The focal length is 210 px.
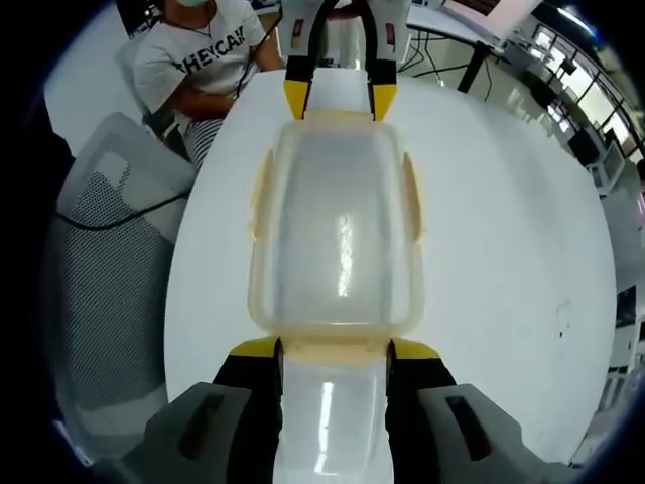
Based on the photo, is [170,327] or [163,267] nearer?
[170,327]

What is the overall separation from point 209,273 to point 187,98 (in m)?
0.568

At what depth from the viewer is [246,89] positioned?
30.8 centimetres

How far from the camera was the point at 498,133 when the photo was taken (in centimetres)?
28.1

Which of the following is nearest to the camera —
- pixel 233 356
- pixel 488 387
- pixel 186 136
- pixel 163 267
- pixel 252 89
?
pixel 233 356

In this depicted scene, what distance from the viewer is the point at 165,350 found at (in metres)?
0.180

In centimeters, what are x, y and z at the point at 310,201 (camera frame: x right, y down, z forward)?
(-1.7, -3.9, 18.5)

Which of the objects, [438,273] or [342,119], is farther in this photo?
[438,273]

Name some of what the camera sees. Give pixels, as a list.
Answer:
- grey printed shirt (198, 56)

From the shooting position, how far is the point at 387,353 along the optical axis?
100 mm

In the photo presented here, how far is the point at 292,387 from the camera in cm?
17.4

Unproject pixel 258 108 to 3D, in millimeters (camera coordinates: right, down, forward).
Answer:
(-118, -225, 284)

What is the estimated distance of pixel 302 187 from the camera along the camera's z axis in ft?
0.620

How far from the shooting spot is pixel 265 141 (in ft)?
0.849

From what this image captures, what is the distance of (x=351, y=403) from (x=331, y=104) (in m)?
0.394

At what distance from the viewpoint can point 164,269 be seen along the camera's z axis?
0.221 m

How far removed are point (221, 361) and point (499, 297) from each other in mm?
328

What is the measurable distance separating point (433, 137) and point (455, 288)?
0.218 meters
